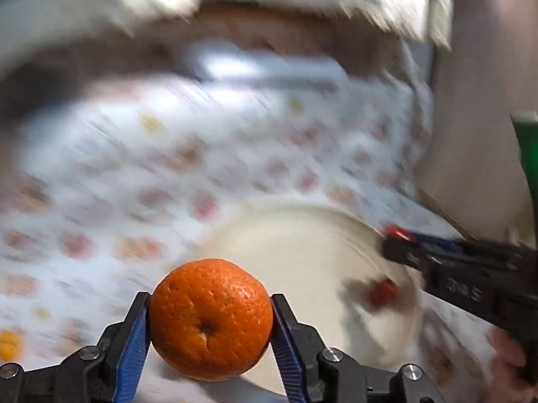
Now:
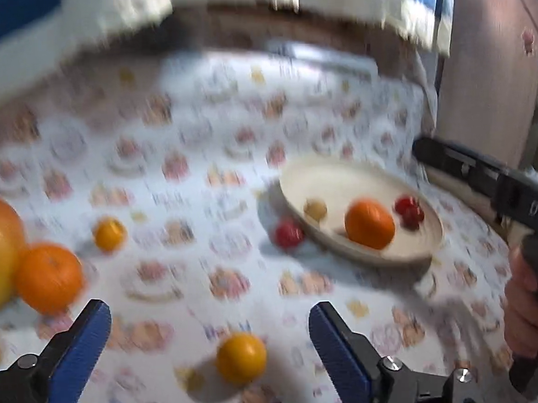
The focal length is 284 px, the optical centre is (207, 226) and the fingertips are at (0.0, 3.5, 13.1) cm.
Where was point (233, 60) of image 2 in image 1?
[111, 110]
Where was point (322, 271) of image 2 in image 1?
out of view
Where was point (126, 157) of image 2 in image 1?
[20, 247]
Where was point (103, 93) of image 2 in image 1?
out of view
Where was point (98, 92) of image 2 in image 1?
out of view
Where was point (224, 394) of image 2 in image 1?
out of view
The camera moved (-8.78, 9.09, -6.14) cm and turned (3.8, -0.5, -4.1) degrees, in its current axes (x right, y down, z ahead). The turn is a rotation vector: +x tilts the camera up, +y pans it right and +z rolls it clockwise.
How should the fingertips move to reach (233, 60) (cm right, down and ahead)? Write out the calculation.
Same point in image 1: (111, 110)
Lens distortion: too large to triangulate
Depth by eye ≈ 25.3 cm
Right of the camera ≈ 2.6 cm
Down from the camera ≈ -16.9 cm
Offset = (right, down, depth) − fingertips = (2.6, -16.9, 25.3) − (0.0, 3.5, 13.1) = (2.6, -20.4, 12.2) cm
Is that point where the fingertips would close? no
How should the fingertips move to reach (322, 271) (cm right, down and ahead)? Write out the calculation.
Same point in image 1: out of view, so can't triangulate
Depth by eye ≈ 21.9 cm
Right of the camera ≈ 9.5 cm
Down from the camera ≈ 3.8 cm
Offset = (right, down, depth) − fingertips = (9.5, 3.8, 21.9) − (0.0, 3.5, 13.1) = (9.5, 0.3, 8.8) cm
Is that point where the fingertips would close? no
